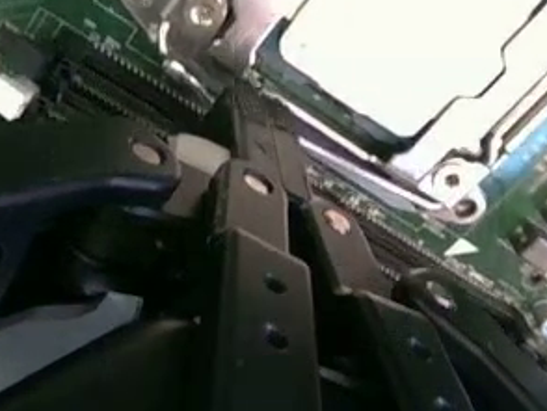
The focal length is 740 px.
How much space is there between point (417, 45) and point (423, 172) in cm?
3.2

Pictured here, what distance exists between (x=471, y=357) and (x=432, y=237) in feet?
0.270

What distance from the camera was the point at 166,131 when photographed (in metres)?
0.163

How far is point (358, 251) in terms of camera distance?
121mm

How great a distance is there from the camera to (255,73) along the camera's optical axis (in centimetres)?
15.7

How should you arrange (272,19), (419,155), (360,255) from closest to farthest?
(360,255) → (272,19) → (419,155)

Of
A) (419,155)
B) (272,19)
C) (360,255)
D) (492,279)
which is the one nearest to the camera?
(360,255)

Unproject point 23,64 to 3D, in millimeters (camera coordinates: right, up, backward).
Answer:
(-49, 27, -138)

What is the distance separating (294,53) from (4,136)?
7.4 cm

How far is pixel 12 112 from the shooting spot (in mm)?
143

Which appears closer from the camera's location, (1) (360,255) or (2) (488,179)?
(1) (360,255)

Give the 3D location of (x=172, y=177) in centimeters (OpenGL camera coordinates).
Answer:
(-1.5, 0.4, -10.9)

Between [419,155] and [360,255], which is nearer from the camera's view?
[360,255]

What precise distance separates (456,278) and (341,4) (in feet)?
0.274

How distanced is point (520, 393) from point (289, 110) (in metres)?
0.077

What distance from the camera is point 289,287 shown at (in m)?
0.094

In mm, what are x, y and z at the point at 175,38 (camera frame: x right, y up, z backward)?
(-21, 35, -152)

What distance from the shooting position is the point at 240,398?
0.072 meters

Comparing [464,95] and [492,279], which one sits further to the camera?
[492,279]

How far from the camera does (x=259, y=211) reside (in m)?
0.112

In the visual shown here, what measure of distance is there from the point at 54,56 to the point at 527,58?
9.8cm

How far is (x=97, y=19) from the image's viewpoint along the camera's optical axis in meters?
0.152

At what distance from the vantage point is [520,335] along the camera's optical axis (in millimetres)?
198
